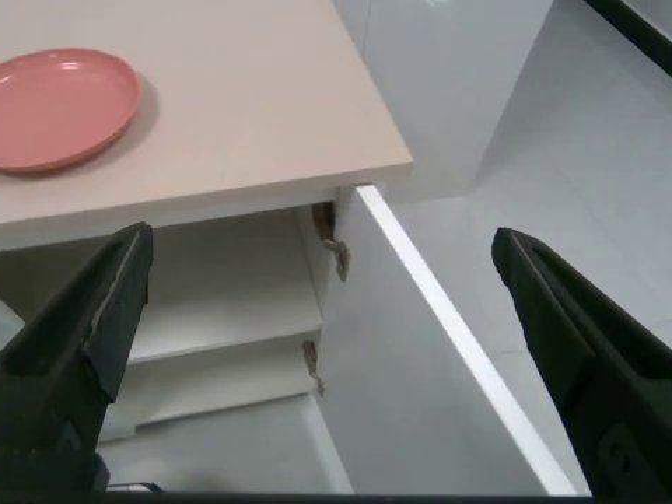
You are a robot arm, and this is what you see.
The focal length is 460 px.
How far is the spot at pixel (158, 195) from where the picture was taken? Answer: 0.352 metres
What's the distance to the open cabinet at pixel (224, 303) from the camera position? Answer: 0.709 metres
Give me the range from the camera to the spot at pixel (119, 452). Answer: 0.926 metres
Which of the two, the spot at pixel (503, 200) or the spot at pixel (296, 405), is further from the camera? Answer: The spot at pixel (503, 200)
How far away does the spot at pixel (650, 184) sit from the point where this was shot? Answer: 1.533 metres
